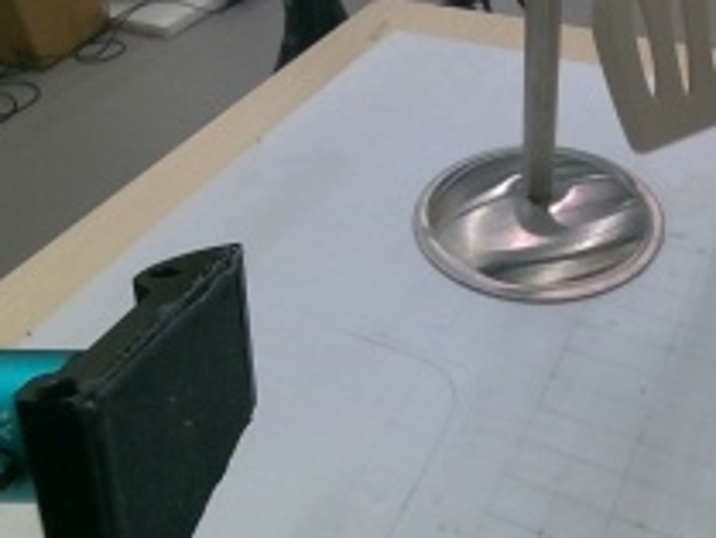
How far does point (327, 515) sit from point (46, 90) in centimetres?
201.6

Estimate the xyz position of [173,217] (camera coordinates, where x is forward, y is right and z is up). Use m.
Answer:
(0.481, -0.112, 0.032)

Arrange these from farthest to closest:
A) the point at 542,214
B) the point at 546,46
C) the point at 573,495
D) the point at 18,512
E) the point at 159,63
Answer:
the point at 159,63
the point at 542,214
the point at 546,46
the point at 18,512
the point at 573,495

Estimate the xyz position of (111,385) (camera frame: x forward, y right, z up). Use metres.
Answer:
(0.069, -0.021, -0.010)

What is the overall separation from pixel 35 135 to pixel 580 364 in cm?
181.7

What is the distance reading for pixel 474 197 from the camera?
1.496ft

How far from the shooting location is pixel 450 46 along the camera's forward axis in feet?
2.049

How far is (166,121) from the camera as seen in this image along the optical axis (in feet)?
6.181

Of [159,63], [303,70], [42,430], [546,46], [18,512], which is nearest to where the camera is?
[42,430]

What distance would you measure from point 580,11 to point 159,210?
1886mm

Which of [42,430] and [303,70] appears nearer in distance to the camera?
[42,430]

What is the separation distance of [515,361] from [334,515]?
0.373ft

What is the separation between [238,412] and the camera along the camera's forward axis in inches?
3.87

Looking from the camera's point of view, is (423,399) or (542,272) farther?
(542,272)

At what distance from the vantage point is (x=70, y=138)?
1876 mm

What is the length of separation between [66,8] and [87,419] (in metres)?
2.386

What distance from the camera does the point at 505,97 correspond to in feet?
1.808

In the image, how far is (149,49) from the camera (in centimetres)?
220.4

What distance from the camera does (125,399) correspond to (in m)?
0.071

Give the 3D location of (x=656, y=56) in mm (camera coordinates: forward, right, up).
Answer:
(342, 144, 103)

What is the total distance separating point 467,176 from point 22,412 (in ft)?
1.389

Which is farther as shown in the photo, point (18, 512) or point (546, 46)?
point (546, 46)

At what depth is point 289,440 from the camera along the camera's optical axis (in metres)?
0.346
